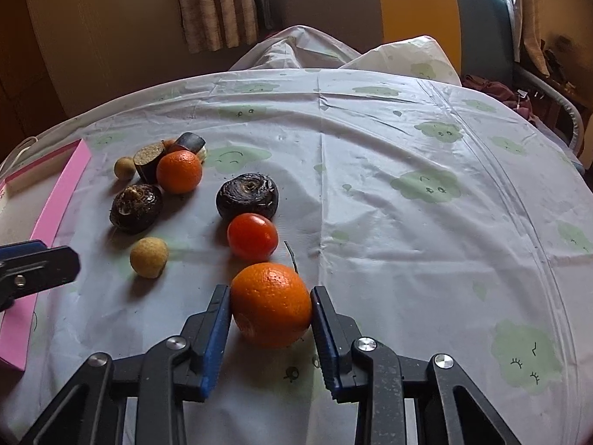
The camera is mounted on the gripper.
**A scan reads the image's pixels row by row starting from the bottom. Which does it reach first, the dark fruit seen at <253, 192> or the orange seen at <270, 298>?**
the orange

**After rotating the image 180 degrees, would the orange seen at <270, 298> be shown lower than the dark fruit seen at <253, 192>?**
no

